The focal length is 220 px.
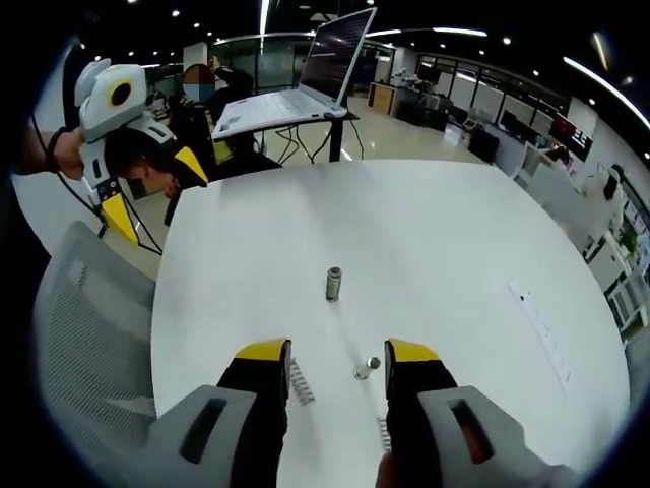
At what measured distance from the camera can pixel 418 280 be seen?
292mm

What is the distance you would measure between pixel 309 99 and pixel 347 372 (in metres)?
0.557

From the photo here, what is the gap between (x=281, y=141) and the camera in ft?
8.133

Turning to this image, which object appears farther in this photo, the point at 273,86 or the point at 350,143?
the point at 273,86

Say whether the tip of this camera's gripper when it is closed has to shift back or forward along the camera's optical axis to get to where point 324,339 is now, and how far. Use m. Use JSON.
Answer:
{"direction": "forward", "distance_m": 0.103}

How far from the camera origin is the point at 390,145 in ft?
9.048

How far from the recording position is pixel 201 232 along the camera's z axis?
0.324 m

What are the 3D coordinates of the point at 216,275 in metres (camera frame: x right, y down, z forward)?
(-0.164, 0.037, 0.271)

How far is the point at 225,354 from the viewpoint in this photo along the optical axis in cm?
20.1

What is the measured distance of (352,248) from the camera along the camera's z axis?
32.4cm

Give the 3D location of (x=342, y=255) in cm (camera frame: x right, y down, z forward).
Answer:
(1.4, 1.0, 31.3)

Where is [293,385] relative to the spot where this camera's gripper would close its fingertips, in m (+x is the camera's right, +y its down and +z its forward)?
(-0.046, 0.080, 0.063)

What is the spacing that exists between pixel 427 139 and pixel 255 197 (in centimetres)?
391.6

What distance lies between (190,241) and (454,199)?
1.872 ft

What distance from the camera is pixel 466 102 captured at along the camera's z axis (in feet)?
11.395

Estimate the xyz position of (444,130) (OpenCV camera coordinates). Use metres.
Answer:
(2.493, -2.649, 3.833)

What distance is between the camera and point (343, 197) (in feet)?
1.351

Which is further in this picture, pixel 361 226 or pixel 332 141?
pixel 332 141

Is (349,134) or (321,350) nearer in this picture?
(321,350)

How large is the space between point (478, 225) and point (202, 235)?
55.5 centimetres

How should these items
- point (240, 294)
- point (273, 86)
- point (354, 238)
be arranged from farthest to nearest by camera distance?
point (273, 86) → point (354, 238) → point (240, 294)

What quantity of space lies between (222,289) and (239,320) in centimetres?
5.4

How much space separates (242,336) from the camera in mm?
219

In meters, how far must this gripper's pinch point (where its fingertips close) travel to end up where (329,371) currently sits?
0.104

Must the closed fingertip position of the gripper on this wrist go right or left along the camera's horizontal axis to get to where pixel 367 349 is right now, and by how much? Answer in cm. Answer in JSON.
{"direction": "right", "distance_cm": 3.4}

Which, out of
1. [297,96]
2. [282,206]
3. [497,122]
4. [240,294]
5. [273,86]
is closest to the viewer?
[240,294]

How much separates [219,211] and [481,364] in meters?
0.493
